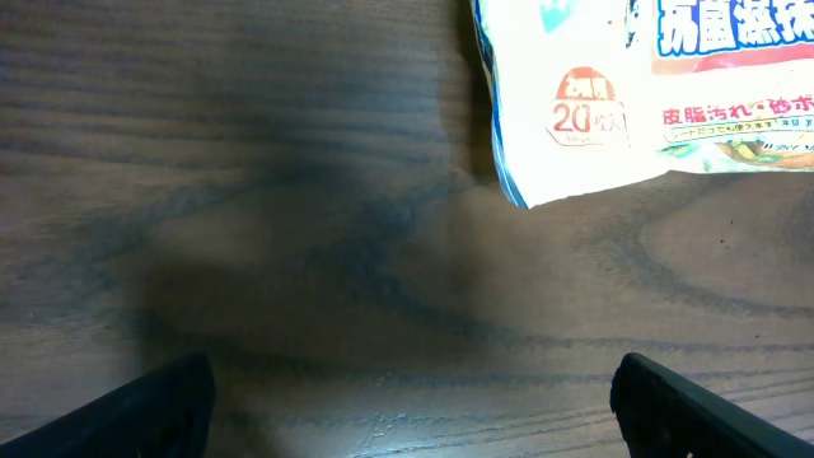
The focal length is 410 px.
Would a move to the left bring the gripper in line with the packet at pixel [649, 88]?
no
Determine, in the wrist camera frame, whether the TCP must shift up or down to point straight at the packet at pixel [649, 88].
up
